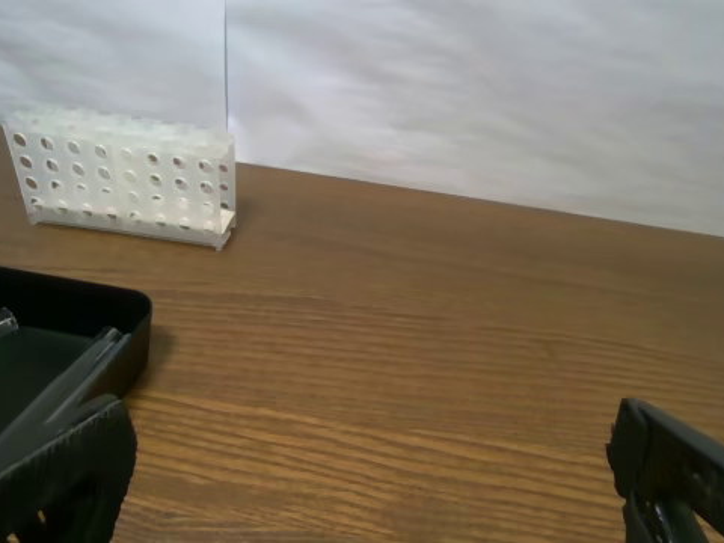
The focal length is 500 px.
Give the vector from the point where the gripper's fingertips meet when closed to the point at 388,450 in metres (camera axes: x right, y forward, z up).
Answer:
(0.014, 0.197, -0.076)

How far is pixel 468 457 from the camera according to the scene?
299 mm

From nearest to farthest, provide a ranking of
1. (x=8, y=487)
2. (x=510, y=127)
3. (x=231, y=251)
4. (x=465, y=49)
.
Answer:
(x=8, y=487)
(x=231, y=251)
(x=465, y=49)
(x=510, y=127)

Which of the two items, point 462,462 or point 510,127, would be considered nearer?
point 462,462

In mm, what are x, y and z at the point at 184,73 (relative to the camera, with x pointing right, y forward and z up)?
(-208, 583, 233)

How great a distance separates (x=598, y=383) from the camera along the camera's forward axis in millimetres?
368

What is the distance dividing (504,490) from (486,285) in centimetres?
21.6

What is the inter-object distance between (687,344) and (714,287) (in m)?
0.138

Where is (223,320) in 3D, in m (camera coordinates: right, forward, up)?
(-0.105, 0.377, -0.037)

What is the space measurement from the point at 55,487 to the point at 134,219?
0.426 m

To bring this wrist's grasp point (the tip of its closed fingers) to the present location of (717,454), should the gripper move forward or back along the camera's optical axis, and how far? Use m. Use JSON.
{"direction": "back", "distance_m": 0.026}

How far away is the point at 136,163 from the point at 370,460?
32.3 cm

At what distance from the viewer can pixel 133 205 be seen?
457mm

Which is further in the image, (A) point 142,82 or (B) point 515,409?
(A) point 142,82

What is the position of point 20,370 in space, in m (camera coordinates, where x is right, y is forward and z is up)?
(-0.216, 0.313, -0.063)

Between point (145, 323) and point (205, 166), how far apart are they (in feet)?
0.571

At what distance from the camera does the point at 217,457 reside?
27.9 centimetres

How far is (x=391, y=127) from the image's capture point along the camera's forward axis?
1.954 feet

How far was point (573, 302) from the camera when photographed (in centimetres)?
45.8

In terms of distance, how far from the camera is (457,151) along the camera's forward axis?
1.979 ft

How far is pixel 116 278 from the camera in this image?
1.329 ft

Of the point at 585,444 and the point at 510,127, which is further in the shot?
the point at 510,127

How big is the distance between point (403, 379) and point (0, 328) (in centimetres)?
27.7

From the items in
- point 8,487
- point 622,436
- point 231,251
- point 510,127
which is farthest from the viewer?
point 510,127

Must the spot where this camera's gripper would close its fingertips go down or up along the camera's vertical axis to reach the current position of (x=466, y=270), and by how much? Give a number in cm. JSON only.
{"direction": "up", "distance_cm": 3.2}

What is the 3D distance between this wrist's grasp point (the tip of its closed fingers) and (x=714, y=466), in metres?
0.057

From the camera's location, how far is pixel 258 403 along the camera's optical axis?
0.314m
